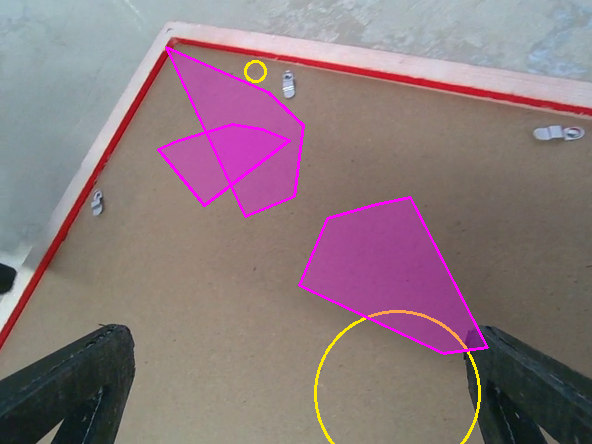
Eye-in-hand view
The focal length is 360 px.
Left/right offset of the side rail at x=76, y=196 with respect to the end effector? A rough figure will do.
Left: 17 centimetres.
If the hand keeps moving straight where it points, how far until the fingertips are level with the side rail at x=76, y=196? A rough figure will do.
18 centimetres.
